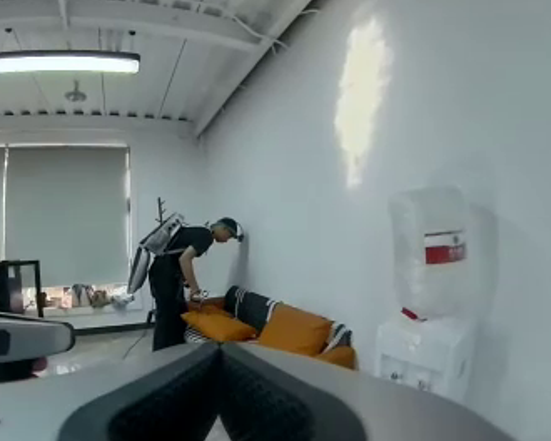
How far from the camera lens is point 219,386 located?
0.093m

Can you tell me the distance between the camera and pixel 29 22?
0.885 m

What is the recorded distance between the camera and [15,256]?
2.138 metres

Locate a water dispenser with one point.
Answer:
(436, 271)

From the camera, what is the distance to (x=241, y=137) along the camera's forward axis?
252.6cm

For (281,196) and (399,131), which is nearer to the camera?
(399,131)

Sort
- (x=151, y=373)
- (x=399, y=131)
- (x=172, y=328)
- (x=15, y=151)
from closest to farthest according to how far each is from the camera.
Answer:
(x=151, y=373)
(x=399, y=131)
(x=172, y=328)
(x=15, y=151)

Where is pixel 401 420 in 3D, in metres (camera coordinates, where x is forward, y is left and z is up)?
(0.058, -0.038, -0.055)

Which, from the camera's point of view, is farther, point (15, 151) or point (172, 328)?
point (15, 151)

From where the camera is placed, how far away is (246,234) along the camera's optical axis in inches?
98.27

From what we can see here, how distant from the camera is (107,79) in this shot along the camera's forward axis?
2.064 metres

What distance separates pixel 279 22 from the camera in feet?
5.150

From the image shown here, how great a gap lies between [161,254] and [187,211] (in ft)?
4.975

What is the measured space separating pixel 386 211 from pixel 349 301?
565 millimetres

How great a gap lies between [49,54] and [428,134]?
7.575 ft

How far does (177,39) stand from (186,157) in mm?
1830

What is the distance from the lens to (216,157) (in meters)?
3.108

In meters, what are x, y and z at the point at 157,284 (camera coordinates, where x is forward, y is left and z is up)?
(1.903, 0.967, -0.545)
